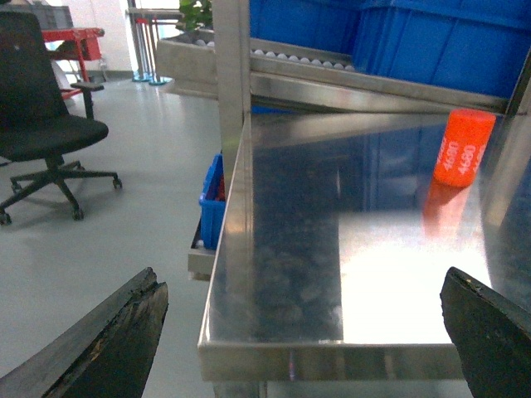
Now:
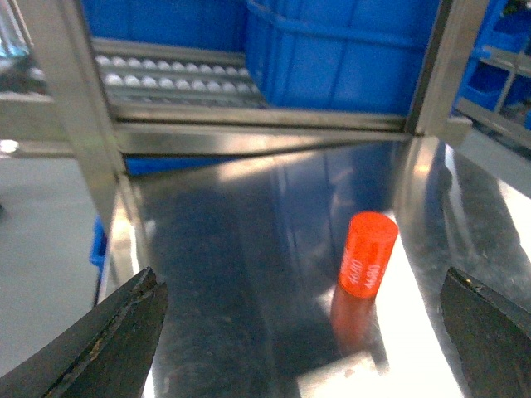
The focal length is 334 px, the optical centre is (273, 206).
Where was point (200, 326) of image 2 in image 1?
[313, 182]
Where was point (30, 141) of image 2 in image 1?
[187, 81]
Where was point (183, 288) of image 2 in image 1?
[299, 165]
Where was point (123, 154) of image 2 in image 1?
[252, 97]
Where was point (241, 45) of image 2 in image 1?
[349, 50]
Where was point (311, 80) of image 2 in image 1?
[416, 57]
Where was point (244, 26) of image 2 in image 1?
[353, 32]
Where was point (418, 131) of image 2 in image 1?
[521, 110]
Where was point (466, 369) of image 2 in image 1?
on the gripper
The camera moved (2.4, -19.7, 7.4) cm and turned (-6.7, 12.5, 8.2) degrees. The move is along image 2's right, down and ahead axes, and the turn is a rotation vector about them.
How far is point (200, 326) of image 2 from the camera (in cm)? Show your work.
In image 1: (313, 182)
Lens distortion: small
With the camera's turn undone = (313, 182) rotated by (6.7, -12.5, -8.2) degrees = (233, 142)
Shift in y = 142 − 326 = -184 px
Pixels from centre = 142 − 206 = -64 px
Depth = (focal length × move down − pixels from centre × move ahead) ÷ shift = (334 × (-19.7) − (-64) × 7.4) ÷ (-184) = (-6579.8 − (-473.6)) ÷ (-184) = -6106.2 ÷ (-184) = 33.2 cm
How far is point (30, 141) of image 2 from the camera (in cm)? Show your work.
In image 1: (187, 81)
Lens distortion: small
With the camera's turn undone = (187, 81) rotated by (6.7, -12.5, -8.2) degrees = (73, 41)
Shift in y = 41 − 141 = -100 px
Pixels from centre = 41 − 206 = -165 px
Depth = (focal length × move down − pixels from centre × move ahead) ÷ shift = (334 × (-19.7) − (-165) × 7.4) ÷ (-100) = (-6579.8 − (-1221)) ÷ (-100) = -5358.8 ÷ (-100) = 53.6 cm
